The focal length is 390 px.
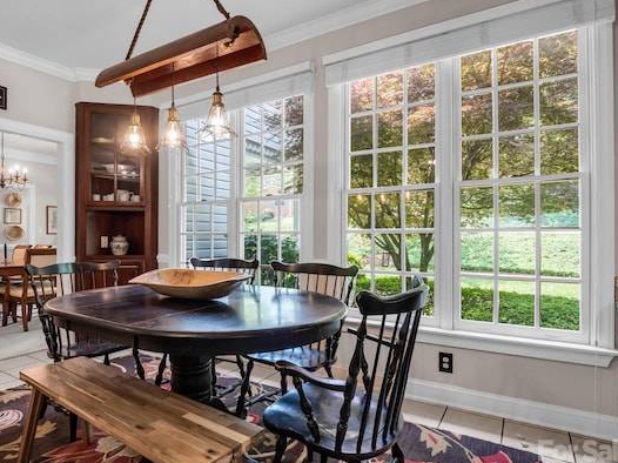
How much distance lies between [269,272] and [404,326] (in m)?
2.09

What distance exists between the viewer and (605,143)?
236 centimetres

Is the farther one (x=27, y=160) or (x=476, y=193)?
(x=27, y=160)

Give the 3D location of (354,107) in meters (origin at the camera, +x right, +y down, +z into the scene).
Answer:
(0.37, -1.03, 3.25)

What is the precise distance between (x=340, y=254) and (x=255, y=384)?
1.23m

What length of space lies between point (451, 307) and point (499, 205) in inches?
30.6

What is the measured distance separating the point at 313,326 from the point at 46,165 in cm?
926

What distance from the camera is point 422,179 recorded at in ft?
9.77

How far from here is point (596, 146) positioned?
2402 millimetres

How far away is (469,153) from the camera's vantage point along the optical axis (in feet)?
9.28

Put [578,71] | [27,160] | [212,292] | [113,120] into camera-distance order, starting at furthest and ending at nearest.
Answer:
[27,160]
[113,120]
[578,71]
[212,292]

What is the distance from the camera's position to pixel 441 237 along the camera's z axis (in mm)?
2847

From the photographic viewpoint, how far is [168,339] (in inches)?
56.5

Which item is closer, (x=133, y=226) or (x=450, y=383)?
(x=450, y=383)

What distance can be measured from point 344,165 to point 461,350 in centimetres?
164

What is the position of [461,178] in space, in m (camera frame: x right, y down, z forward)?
(1.07, -0.38, 2.83)

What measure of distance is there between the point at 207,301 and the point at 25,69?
11.7 ft

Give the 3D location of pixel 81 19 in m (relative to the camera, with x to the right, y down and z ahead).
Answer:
(-1.91, -1.78, 3.12)

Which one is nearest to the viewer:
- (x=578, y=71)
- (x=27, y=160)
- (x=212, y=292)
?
(x=212, y=292)

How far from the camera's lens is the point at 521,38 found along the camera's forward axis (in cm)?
256

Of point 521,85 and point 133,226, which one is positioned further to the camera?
point 133,226

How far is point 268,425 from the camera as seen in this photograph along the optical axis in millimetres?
1489

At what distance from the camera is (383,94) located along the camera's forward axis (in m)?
3.13
